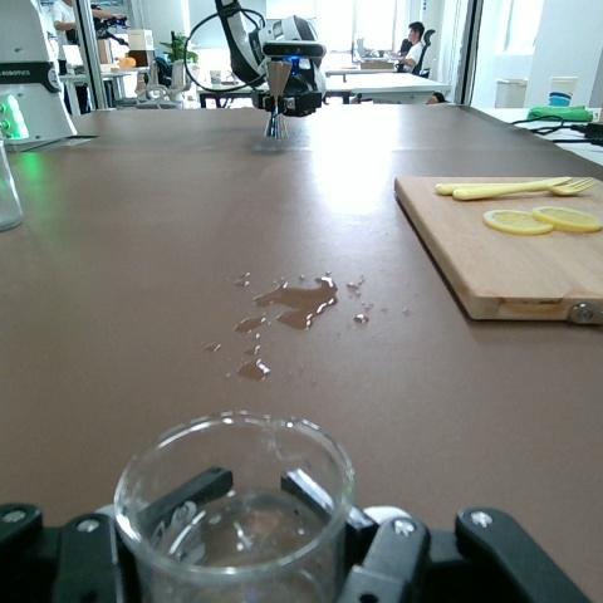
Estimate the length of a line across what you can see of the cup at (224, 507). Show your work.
Physical size ≈ 5.8 cm
Opposite edges: (114, 507), (349, 507)
Size in the image = 349 − 114 = 235 px
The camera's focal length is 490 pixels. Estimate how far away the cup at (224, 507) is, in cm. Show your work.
Depth = focal length × physical size ÷ size in the image = 490 × 5.8 ÷ 235 = 12.1 cm
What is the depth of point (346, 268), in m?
0.39
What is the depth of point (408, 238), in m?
0.45
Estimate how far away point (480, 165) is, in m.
0.73
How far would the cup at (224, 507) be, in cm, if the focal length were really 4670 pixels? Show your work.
Depth = focal length × physical size ÷ size in the image = 4670 × 5.8 ÷ 235 = 115.3 cm
